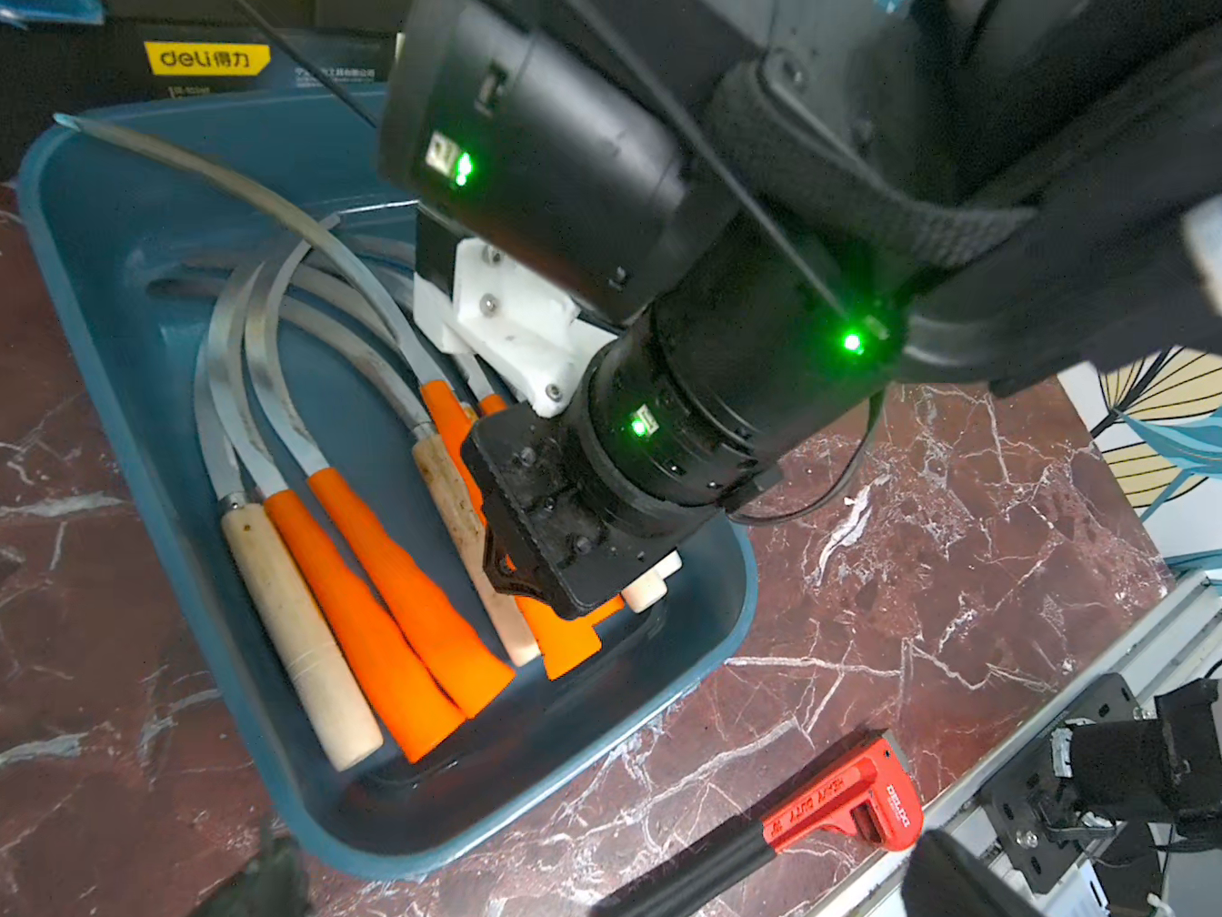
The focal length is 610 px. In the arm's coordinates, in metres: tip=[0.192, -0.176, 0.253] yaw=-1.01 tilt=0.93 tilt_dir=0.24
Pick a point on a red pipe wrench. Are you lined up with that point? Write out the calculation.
Red pipe wrench: pixel (775, 827)
Going straight down, the gripper lands at: (419, 809)
Error right in the picture ≈ 0.204 m
Error up in the picture ≈ -0.012 m
Picture right, in the arm's axes = (cos(yaw), sin(yaw)) = (cos(-1.01), sin(-1.01)) = (0.532, -0.847)
Picture up, in the arm's axes = (-sin(yaw), cos(yaw)) = (0.847, 0.532)
Move = error right × picture right + error up × picture up = 0.204 × (0.532, -0.847) + (-0.012) × (0.847, 0.532) = (0.098, -0.179) m
New position = tip + move = (0.192, -0.176) + (0.098, -0.179) = (0.290, -0.355) m
Length of the move = √(0.098² + (-0.179)²) = 0.204 m
Lined up (within 0.02 m)? 0.204 ≥ 0.02, so no
